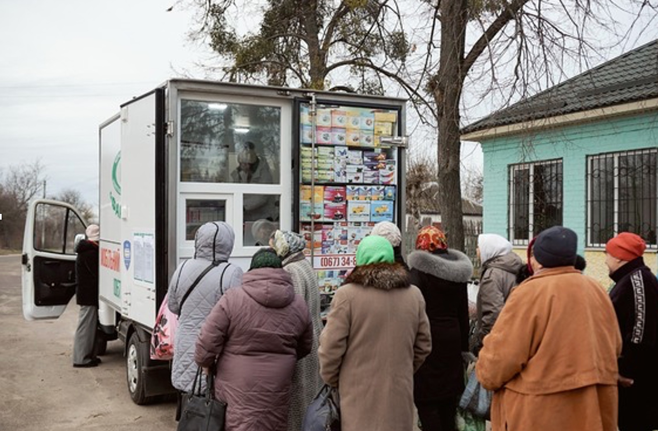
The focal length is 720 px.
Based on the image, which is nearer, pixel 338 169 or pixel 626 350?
pixel 626 350

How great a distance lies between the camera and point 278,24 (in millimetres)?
15914

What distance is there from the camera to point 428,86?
965cm

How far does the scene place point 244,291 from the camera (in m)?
4.34

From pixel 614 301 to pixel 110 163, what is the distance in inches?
231

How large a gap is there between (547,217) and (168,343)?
30.6 ft

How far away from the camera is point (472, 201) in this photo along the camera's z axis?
154ft

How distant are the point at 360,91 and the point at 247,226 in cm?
907

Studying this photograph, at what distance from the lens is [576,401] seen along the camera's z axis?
11.1ft

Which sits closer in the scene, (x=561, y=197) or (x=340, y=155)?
(x=340, y=155)

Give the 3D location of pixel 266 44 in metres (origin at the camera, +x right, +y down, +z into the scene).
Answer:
(-1.32, -3.59, 15.16)

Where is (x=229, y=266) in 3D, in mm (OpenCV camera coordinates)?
(-733, 373, 5332)

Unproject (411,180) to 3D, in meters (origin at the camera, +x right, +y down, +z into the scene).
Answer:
(3.62, -1.54, 31.59)

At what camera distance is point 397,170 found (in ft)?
23.6

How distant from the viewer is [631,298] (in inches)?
179

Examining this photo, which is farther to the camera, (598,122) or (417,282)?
(598,122)

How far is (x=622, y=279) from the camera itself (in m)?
4.64

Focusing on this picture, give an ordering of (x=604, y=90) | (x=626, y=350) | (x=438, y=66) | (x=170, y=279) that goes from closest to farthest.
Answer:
(x=626, y=350) < (x=170, y=279) < (x=438, y=66) < (x=604, y=90)

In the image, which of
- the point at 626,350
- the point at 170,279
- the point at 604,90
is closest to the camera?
the point at 626,350

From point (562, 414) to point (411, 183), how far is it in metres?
28.3

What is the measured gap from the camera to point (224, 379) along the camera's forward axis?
14.3ft

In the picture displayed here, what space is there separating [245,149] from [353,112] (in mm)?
1108

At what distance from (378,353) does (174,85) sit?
129 inches
